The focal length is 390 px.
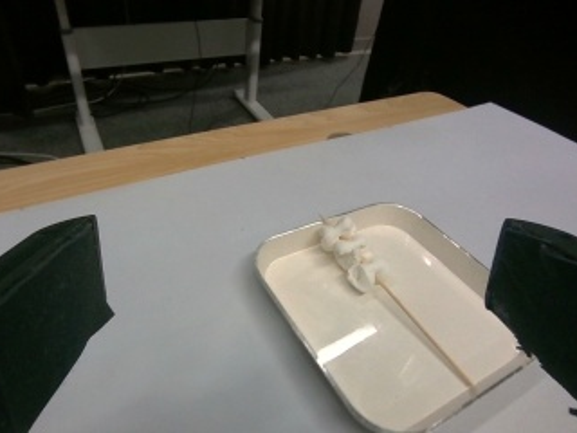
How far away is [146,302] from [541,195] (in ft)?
1.260

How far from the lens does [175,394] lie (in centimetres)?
20.6

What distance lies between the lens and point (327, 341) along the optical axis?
243 millimetres

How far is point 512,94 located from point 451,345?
36.73 inches

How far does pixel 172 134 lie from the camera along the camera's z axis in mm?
1633

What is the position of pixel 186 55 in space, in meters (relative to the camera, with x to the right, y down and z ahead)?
(-0.444, -0.702, 1.669)

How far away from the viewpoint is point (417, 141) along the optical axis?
46.5 cm

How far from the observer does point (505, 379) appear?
222mm

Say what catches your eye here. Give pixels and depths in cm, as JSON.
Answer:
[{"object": "skewer", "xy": [352, 249], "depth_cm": 28.1}, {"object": "tray", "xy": [325, 302], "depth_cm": 26.7}]

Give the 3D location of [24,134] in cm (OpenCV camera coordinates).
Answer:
(-108.8, -33.8, 152.3)

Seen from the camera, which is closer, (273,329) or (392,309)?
(273,329)

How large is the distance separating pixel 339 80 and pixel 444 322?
2249 mm

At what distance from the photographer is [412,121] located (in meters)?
0.504

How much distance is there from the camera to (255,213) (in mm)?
330

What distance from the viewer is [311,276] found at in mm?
282

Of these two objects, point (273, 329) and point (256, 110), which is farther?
point (256, 110)

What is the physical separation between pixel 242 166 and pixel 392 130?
7.99 inches

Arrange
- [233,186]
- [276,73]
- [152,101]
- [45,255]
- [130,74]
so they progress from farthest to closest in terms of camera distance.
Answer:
[276,73], [130,74], [152,101], [233,186], [45,255]
